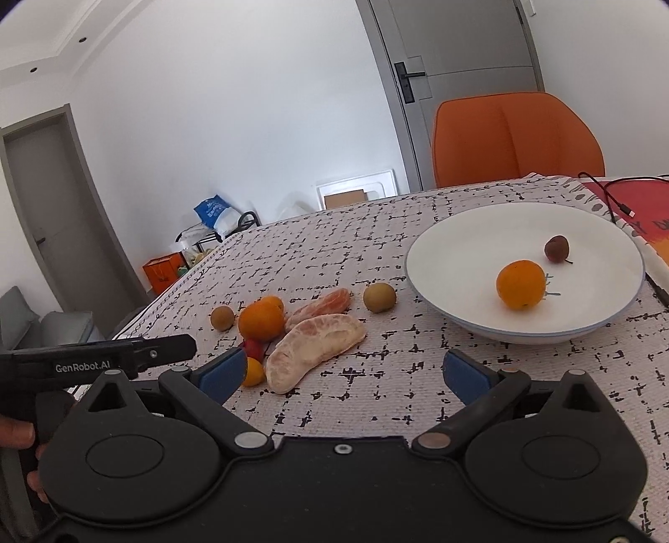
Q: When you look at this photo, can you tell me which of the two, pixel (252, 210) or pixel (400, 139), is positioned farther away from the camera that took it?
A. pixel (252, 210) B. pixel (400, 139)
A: A
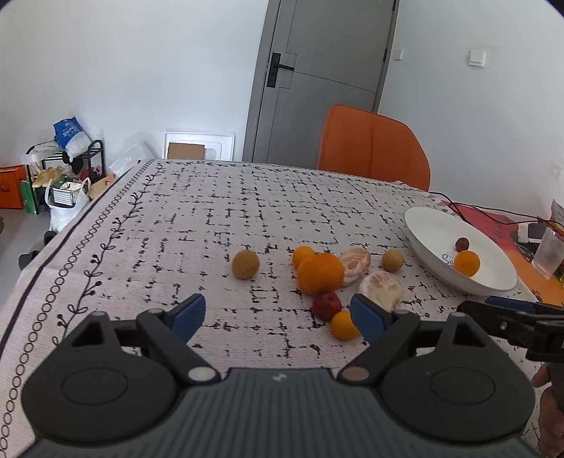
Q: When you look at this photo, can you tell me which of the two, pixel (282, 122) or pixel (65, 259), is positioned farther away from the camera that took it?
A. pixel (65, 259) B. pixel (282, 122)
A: B
